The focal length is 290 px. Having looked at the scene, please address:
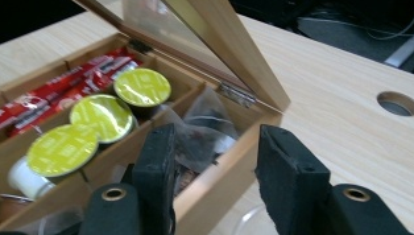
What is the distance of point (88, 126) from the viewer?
24.0cm

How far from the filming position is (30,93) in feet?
0.83

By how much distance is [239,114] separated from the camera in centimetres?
26.4

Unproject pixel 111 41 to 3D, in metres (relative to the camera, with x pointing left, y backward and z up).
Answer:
(0.114, -0.338, 0.090)

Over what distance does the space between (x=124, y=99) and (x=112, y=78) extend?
40mm

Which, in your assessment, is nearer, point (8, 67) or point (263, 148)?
point (263, 148)

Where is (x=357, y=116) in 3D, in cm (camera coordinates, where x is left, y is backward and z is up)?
(-18.5, -36.1, 0.0)

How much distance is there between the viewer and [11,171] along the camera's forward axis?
0.726 feet

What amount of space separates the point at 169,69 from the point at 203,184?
0.490 ft

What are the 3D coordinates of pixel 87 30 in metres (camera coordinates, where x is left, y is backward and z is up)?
(0.215, -0.509, 0.155)

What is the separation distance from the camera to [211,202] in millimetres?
211

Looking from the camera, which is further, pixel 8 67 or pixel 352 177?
pixel 8 67

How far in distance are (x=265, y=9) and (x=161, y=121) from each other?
5.487ft

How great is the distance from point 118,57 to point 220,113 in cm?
13.6

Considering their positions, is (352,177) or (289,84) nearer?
(352,177)

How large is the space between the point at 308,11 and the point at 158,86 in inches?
77.72

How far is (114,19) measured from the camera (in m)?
0.32

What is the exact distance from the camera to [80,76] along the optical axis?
0.910 feet

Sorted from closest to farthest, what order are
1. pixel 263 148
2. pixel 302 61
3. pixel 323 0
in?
pixel 263 148 < pixel 302 61 < pixel 323 0

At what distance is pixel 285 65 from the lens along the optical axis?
44.2cm

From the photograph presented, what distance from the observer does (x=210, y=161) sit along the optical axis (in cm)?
22.0

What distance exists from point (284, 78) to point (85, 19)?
1.280 ft

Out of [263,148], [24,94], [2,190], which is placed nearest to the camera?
[263,148]
